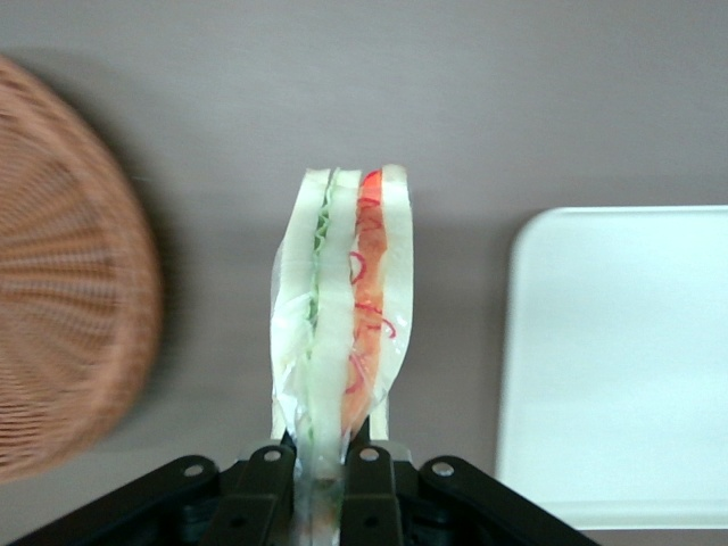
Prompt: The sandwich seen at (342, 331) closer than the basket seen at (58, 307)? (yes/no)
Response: yes

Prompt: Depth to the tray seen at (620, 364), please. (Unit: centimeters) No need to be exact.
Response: around 33 centimeters

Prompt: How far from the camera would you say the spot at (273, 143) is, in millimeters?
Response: around 295 millimeters

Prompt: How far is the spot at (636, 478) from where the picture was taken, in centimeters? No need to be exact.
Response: around 36 centimeters

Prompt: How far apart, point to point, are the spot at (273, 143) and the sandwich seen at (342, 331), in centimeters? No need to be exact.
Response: around 20 centimeters

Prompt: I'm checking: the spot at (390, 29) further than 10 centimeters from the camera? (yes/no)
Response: yes

